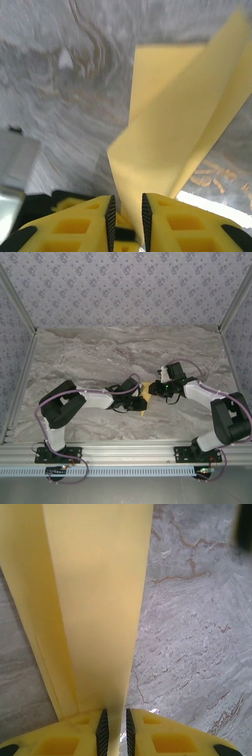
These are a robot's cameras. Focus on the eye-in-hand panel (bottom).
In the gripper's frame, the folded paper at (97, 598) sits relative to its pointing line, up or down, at 1.9 inches up.
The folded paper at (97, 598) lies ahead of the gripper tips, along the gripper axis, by 0.3 inches.
